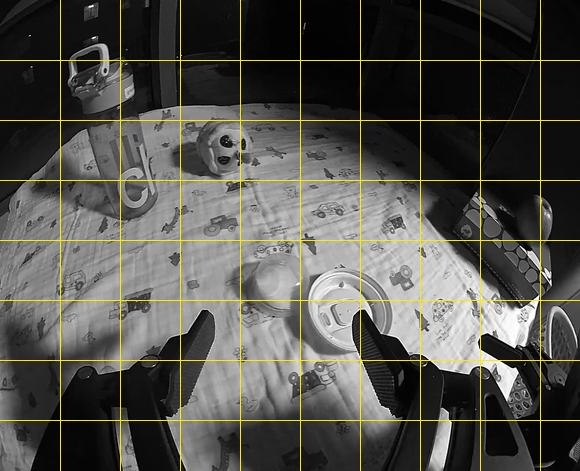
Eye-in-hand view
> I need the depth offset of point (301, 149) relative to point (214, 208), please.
5.4 inches
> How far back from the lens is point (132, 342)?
7.2 inches
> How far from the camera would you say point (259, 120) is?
20.2 inches
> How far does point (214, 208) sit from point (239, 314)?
6.2 inches
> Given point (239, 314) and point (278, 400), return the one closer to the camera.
Point (278, 400)
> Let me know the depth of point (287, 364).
7.9 inches
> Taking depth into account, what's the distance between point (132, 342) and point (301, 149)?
16.7 inches
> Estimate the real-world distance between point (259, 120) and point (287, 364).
19.8 inches
